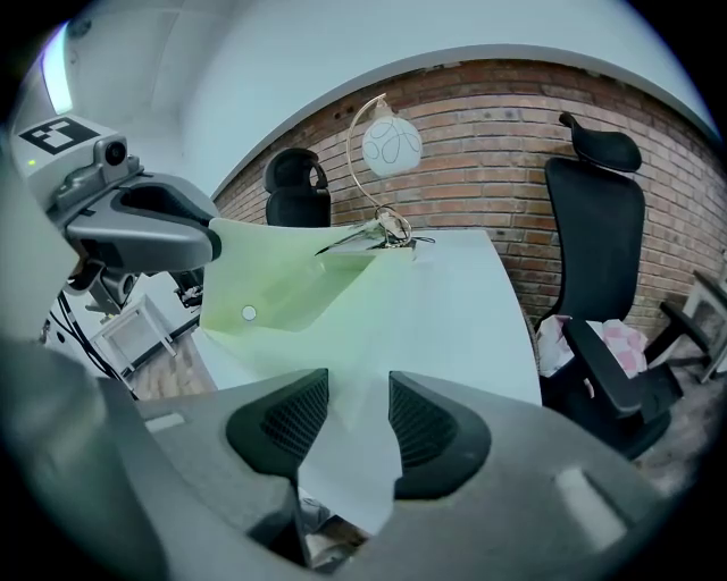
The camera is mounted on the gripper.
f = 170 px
I'd like the distance from the camera to the surface at (395, 378). I need it in inches. Number only. 3.5
I'd like the distance from the camera to the surface at (224, 178). I need it in inches. Number only. 42.9
I'd like the distance from the camera to the surface at (214, 384). I need it in inches. Number only. 6.5
I'd like the distance from the camera to the surface at (448, 180). I need it in inches. Number only. 22.6
